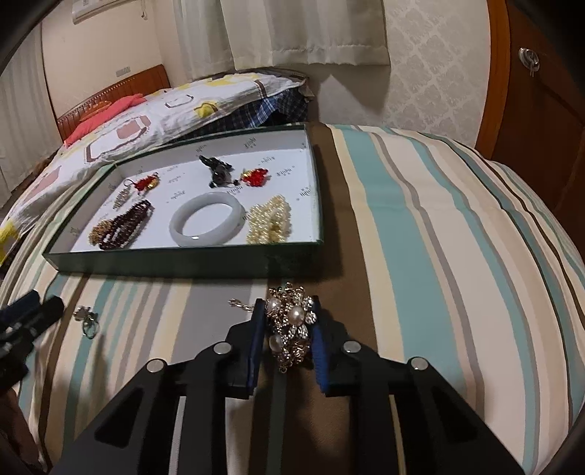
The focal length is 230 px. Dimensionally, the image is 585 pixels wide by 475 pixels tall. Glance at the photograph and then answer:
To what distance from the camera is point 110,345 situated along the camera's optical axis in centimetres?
12.1

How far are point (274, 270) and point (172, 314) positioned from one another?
0.08 m

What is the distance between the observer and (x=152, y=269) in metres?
0.15

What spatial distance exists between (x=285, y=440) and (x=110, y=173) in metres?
0.43

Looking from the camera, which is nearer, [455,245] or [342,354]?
[342,354]

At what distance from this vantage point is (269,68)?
2.694 feet

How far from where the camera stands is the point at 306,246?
12.4cm

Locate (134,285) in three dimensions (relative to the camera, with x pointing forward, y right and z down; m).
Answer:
(0.157, -0.128, 0.030)

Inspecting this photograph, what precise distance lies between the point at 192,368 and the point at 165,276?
11.4cm

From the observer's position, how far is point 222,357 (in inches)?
2.80

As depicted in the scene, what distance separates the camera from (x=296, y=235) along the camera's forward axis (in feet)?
0.57

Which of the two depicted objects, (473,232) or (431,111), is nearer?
(473,232)

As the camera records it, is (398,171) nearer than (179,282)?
No

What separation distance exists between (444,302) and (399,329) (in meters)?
0.04

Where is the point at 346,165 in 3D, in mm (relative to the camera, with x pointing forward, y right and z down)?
(240, 71, -99)

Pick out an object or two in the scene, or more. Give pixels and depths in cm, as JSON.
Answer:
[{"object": "tray", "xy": [182, 261], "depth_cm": 13.9}]

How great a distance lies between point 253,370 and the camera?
2.79 inches

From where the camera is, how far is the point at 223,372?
6.9cm
